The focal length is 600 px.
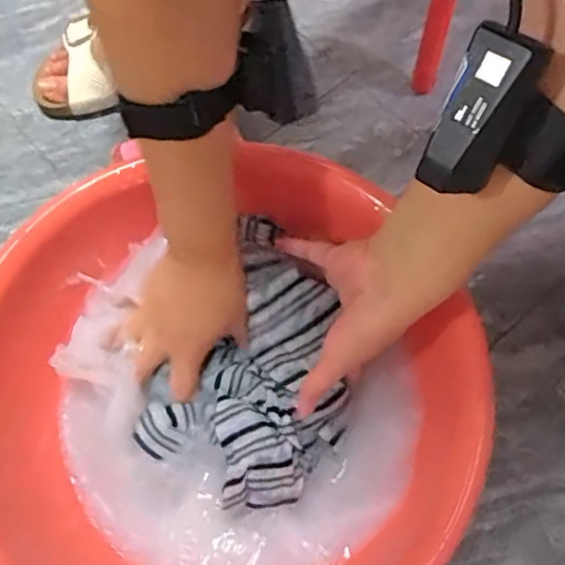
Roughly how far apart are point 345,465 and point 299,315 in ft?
0.395

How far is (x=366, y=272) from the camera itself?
1.208ft

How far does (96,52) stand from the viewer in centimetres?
61.9

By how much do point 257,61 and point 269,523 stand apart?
326 millimetres

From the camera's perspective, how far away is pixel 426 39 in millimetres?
620

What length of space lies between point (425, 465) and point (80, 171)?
0.467 meters

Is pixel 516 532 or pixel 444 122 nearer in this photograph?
pixel 444 122

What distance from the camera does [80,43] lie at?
0.639m

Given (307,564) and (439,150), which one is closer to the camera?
(439,150)

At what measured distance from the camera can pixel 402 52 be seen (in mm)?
665

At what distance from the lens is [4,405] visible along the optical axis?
17.06 inches

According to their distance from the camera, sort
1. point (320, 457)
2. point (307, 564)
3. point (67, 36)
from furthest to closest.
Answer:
1. point (67, 36)
2. point (320, 457)
3. point (307, 564)

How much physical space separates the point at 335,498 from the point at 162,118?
0.293 m

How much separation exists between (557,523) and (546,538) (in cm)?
1.5

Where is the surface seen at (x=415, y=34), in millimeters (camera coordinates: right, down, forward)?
(150, -278, 671)

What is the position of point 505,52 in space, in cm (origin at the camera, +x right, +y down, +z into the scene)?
(9.1, -9.4, 24.4)

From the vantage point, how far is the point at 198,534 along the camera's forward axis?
1.470 ft

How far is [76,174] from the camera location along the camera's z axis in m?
0.649

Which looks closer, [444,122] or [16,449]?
[444,122]

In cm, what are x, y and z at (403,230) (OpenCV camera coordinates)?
(7.0, -3.0, 34.6)

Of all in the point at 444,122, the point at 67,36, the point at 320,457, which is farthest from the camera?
the point at 67,36

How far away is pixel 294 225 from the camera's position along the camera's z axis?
50.6 cm

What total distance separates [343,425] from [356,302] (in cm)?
14.0
